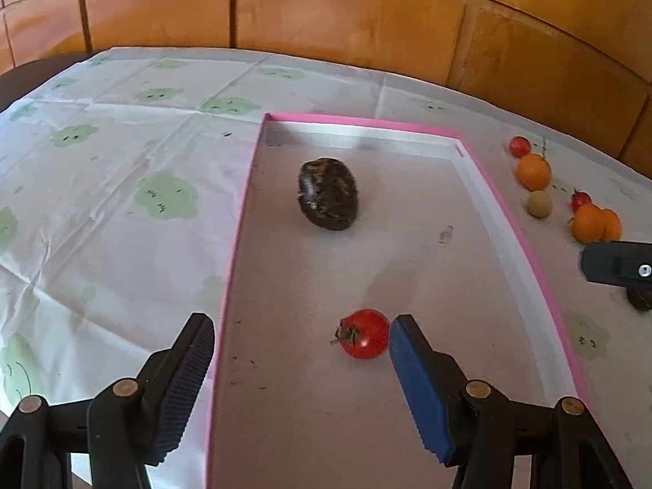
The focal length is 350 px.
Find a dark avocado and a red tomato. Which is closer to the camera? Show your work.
Dark avocado: at (329, 193), depth ≈ 21.5 cm
Red tomato: at (363, 334), depth ≈ 15.5 cm
Comparison: 15.5 < 21.5
Closer to the camera: red tomato
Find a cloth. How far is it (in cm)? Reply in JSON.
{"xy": [78, 185], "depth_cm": 25.6}
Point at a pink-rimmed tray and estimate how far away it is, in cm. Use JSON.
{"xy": [248, 196], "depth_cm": 22.2}
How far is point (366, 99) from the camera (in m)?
0.40
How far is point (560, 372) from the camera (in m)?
0.14
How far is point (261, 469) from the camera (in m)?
0.13
